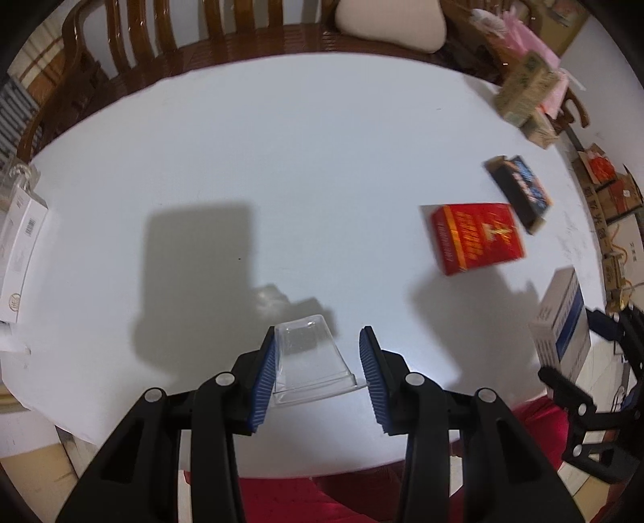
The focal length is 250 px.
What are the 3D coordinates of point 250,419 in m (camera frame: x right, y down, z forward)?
(-0.021, 0.046, 0.064)

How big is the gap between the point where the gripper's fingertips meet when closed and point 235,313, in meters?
0.075

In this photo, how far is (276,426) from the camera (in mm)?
157

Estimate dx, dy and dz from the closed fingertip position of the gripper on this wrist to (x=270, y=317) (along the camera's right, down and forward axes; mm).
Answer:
(-35, -1, 43)

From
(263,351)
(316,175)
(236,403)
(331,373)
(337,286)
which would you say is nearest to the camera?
(236,403)

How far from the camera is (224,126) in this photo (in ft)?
0.692

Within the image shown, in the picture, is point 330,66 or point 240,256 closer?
point 240,256

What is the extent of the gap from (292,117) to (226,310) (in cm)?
19.6

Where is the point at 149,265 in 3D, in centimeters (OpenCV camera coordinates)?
(-14.6, -0.5, 17.6)

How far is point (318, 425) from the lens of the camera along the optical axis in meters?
0.159

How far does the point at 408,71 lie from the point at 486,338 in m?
0.358

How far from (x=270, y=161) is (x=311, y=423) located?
0.718 feet

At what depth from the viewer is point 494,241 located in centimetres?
17.5

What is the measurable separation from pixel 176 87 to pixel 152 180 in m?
0.171

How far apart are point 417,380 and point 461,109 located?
34.6 centimetres

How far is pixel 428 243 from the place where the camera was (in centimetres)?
19.3

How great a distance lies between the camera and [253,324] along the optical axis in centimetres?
17.2

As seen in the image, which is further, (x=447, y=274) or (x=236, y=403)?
(x=447, y=274)

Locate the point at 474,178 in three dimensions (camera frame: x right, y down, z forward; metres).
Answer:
(0.166, -0.099, 0.213)

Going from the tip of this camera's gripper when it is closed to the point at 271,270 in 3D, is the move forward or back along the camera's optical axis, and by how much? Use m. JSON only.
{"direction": "forward", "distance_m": 0.050}

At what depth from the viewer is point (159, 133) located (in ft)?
0.681

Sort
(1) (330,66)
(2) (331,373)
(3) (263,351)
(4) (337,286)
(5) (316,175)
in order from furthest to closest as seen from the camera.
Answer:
(1) (330,66), (5) (316,175), (4) (337,286), (2) (331,373), (3) (263,351)

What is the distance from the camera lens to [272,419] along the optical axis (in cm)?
15.8

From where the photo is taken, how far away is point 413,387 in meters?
0.071

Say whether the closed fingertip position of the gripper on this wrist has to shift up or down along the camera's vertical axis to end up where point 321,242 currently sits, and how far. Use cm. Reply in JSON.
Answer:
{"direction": "up", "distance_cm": 5.6}

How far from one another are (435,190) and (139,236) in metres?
0.279

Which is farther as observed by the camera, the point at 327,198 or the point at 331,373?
the point at 327,198
